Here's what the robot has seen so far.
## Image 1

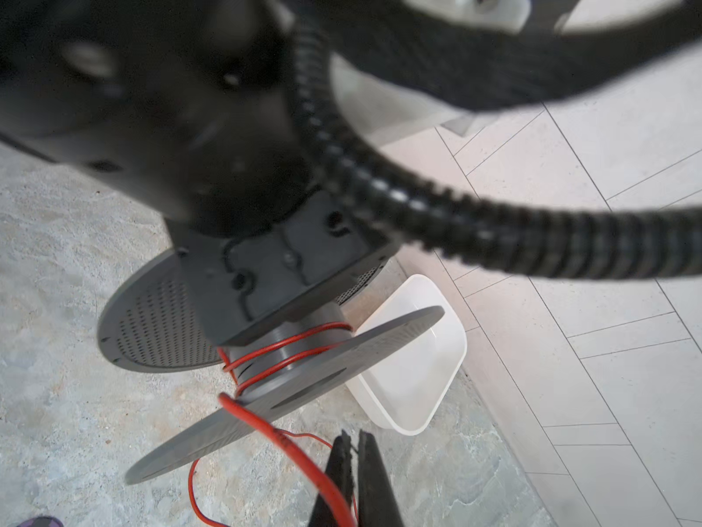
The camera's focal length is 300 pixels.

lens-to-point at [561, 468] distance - 53.7 centimetres
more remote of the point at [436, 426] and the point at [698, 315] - the point at [436, 426]
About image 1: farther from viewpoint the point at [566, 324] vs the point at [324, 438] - the point at [566, 324]
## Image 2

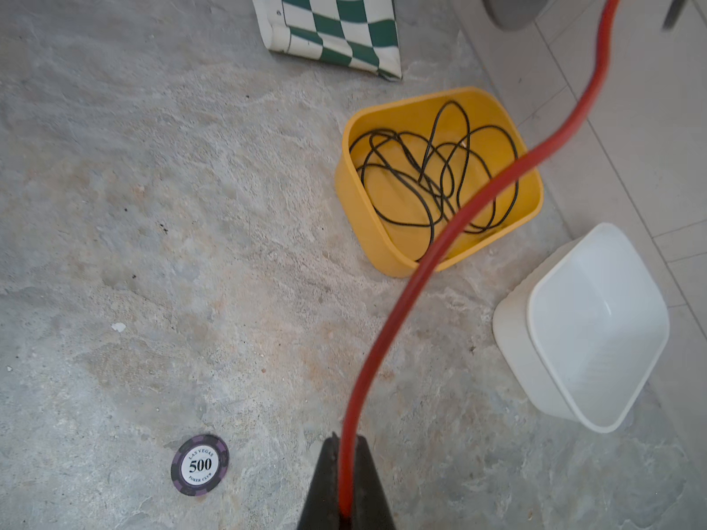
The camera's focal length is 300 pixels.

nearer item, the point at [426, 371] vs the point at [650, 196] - the point at [426, 371]
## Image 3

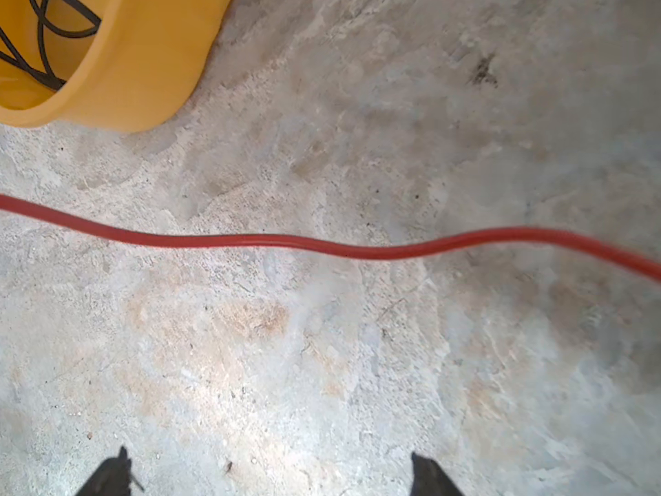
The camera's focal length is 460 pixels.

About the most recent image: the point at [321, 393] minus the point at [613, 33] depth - 3.2 centimetres
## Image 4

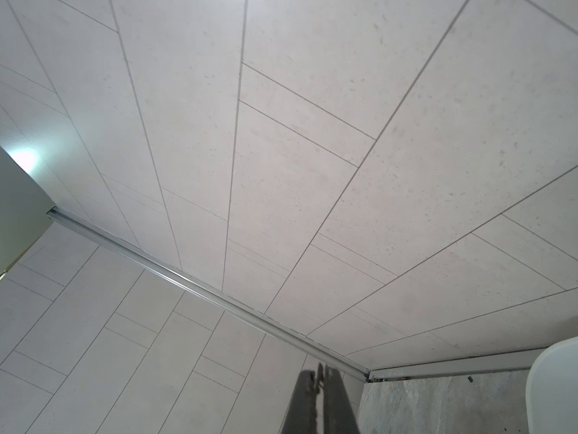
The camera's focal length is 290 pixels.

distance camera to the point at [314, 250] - 44.1 centimetres
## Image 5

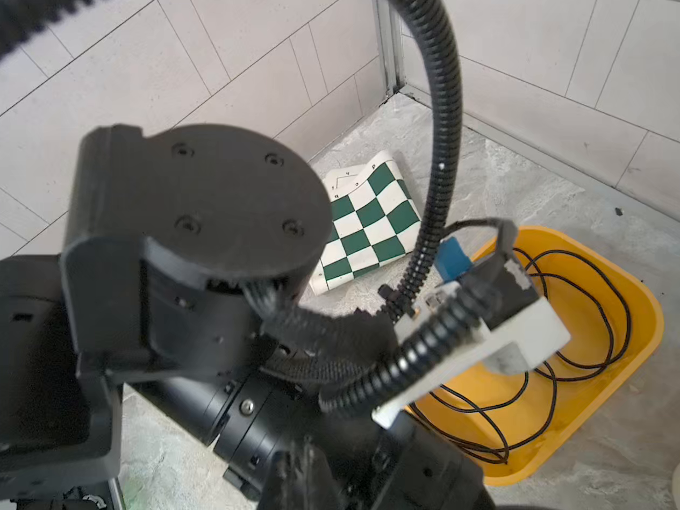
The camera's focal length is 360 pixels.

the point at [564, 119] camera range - 52.3 centimetres
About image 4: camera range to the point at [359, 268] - 42.6 centimetres
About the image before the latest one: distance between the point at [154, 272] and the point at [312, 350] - 48.1 centimetres
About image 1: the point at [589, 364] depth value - 45.7 centimetres
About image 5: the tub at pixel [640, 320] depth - 37.6 centimetres
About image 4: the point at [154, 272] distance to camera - 83.6 centimetres
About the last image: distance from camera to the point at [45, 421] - 10.3 centimetres
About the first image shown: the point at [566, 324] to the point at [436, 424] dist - 26.3 centimetres
